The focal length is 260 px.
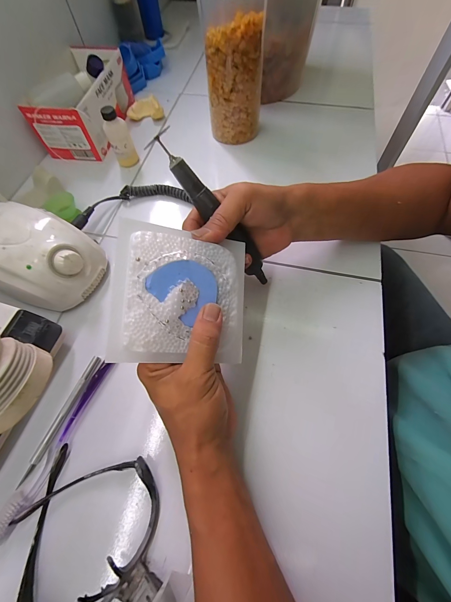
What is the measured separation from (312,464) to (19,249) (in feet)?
1.26

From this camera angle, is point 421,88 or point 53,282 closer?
point 53,282

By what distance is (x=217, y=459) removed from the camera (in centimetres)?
21.4

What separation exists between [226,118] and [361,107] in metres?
0.29

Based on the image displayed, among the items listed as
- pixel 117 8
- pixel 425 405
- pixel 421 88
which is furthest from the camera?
pixel 421 88

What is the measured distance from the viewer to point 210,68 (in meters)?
0.39

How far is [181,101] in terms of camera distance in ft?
1.74

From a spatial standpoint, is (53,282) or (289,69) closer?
(53,282)

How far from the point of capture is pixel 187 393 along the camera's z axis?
0.21 metres

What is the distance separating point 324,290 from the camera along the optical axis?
34.1 centimetres

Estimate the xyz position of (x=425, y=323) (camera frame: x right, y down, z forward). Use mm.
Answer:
(417, 48, 544)

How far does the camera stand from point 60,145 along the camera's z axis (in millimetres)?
456

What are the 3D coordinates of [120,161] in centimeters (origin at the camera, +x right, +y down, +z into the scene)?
(-18.6, -24.6, 46.1)

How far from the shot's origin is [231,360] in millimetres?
263

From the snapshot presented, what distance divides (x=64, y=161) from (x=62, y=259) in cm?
30.1

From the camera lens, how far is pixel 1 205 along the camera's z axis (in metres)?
0.32

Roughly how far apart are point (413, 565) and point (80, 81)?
83.1 centimetres

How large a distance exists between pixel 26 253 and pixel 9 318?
0.255 ft

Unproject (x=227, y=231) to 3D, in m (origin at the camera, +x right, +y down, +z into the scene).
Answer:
(0.002, -0.068, 0.255)

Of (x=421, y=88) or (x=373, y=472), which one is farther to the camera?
(x=421, y=88)

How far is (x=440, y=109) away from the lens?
74.06 inches

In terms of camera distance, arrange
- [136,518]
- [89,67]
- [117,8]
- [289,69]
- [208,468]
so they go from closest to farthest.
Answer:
[208,468]
[136,518]
[89,67]
[289,69]
[117,8]

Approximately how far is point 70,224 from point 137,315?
20.4 cm
